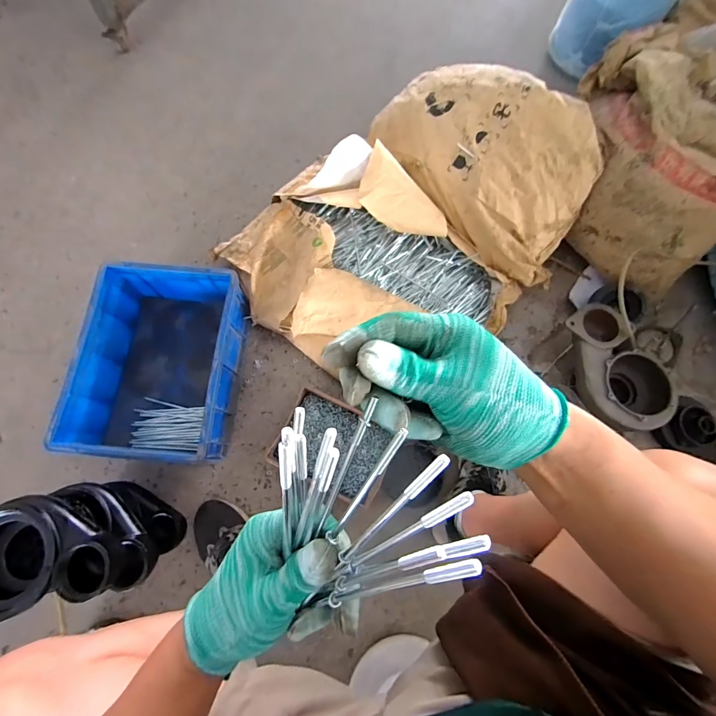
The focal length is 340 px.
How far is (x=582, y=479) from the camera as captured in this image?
8.73 inches

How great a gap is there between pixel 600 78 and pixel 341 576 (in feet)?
4.006

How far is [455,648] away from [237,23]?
161.5 centimetres

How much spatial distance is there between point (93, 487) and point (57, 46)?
134.2cm

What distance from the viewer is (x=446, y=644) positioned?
397 mm

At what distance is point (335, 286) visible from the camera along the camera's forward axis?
765 mm

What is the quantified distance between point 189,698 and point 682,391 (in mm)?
1109

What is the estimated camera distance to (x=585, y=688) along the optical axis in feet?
0.984

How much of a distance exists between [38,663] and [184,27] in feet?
5.063

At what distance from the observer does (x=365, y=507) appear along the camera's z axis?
2.238 feet

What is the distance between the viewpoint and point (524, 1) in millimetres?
1187

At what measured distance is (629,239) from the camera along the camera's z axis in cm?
79.8

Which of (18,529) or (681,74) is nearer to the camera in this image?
(18,529)

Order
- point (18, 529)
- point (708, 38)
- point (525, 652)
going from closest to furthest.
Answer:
1. point (525, 652)
2. point (18, 529)
3. point (708, 38)

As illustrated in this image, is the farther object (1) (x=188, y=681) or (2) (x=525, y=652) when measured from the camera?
(2) (x=525, y=652)

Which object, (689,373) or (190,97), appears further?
(190,97)

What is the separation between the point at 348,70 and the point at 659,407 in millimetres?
1291

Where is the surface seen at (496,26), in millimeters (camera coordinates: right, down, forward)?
(457, -1096, 1138)

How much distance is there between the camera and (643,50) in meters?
0.755

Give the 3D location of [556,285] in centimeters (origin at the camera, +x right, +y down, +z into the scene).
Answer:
(52.6, -19.3, 91.5)

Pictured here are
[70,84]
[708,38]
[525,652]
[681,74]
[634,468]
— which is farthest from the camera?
[70,84]

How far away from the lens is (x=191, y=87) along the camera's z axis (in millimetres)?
1063

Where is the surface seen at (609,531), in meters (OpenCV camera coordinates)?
(0.174, 0.119, 0.238)
